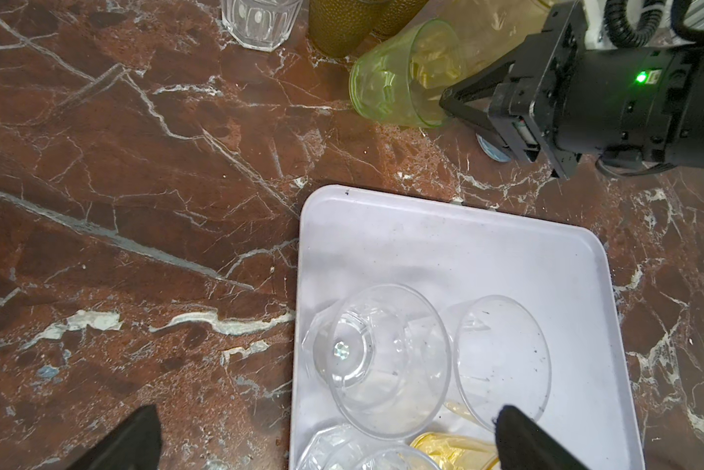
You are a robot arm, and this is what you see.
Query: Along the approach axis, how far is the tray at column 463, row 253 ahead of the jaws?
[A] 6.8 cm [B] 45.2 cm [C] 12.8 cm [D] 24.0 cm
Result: D
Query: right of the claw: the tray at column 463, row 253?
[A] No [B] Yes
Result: B
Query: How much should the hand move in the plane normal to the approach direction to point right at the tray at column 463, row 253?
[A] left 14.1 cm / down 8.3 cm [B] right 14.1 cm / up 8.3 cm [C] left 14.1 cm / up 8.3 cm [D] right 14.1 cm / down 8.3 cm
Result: D
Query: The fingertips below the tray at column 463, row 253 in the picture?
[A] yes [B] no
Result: A
